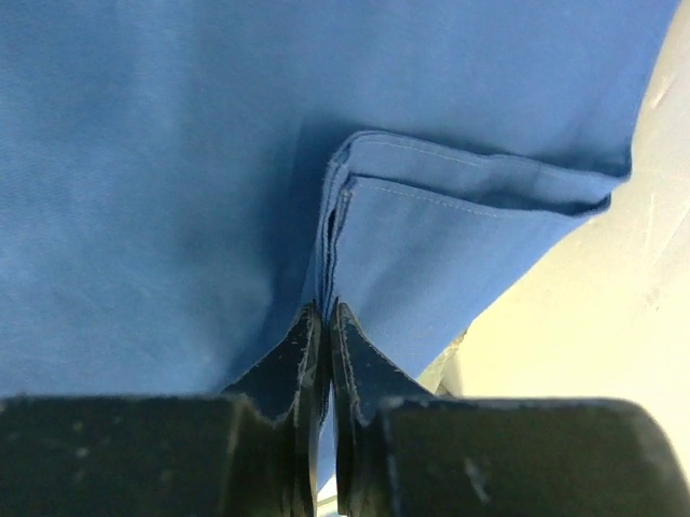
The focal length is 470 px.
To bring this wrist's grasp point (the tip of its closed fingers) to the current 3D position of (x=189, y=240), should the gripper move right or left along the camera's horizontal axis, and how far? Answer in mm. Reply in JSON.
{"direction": "left", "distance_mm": 37}

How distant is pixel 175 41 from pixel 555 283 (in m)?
0.229

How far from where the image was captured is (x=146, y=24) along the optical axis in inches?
3.63

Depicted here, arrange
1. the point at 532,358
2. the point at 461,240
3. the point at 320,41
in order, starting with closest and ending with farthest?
the point at 320,41 < the point at 461,240 < the point at 532,358

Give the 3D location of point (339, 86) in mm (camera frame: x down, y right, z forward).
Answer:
(-47, -2, 128)

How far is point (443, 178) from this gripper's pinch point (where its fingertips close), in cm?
6.2

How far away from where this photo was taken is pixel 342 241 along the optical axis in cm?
15.5

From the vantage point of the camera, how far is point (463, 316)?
0.214 meters

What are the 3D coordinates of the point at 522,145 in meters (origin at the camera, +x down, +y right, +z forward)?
(-0.044, 0.069, 0.184)

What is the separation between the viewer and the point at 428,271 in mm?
183

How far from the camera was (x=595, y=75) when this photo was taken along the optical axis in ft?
0.621

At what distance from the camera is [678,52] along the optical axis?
0.675 feet

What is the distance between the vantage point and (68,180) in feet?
0.329

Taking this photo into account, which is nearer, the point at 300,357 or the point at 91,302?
the point at 300,357

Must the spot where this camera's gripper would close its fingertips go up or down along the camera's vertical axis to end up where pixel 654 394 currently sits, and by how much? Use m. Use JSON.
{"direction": "down", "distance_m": 0.047}

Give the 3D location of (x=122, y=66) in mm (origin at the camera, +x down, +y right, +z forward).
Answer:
(-40, -46, 95)

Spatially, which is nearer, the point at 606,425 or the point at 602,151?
the point at 606,425

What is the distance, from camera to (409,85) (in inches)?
5.53

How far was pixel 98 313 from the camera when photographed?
4.77 inches

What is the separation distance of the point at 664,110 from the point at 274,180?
0.612 ft

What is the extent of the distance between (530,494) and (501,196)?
166 millimetres

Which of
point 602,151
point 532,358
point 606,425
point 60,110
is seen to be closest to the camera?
point 606,425

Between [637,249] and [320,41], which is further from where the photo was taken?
[637,249]

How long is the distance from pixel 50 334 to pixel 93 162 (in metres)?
0.048

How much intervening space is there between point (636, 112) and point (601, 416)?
0.728 ft

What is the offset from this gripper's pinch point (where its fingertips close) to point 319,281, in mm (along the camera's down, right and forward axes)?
(-10, -2, 2)

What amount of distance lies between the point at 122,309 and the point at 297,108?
0.238 ft
